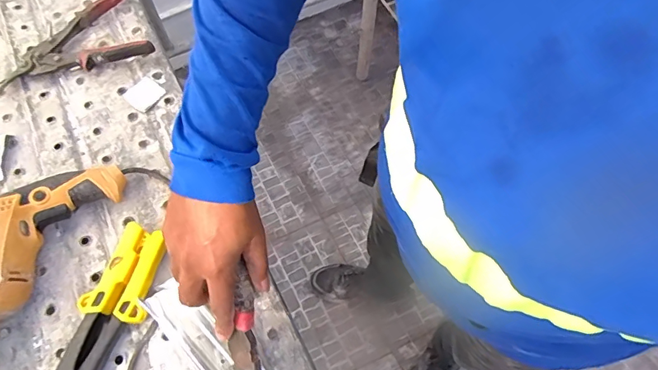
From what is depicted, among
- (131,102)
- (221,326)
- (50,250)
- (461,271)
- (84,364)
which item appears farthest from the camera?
(131,102)

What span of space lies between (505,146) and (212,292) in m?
0.257

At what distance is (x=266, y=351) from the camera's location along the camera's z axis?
0.468 meters

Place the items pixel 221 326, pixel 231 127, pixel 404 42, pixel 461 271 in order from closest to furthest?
1. pixel 404 42
2. pixel 461 271
3. pixel 231 127
4. pixel 221 326

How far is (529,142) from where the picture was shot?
0.237m

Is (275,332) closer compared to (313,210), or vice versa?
(275,332)

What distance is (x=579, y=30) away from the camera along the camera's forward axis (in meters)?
0.192

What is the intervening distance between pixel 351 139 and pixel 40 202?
1194 millimetres

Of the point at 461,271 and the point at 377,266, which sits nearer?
the point at 461,271

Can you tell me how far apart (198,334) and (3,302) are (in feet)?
0.670

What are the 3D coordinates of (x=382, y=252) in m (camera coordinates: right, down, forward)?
(0.170, 0.217, 1.442)

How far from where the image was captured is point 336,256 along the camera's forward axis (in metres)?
1.446

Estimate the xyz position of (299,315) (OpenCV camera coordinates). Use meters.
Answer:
(-0.092, 0.402, 1.366)

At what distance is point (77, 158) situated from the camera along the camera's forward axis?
57.1cm

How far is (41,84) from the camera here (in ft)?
2.049

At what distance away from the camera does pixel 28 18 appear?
0.689 metres

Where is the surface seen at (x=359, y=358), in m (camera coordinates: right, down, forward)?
(0.088, 0.502, 1.292)

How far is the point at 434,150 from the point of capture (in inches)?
11.83

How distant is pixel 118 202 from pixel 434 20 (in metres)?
0.442

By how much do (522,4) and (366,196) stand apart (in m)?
1.319

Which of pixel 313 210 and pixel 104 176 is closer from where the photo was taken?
pixel 104 176

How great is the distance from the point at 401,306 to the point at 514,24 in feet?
4.063

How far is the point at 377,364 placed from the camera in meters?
1.289
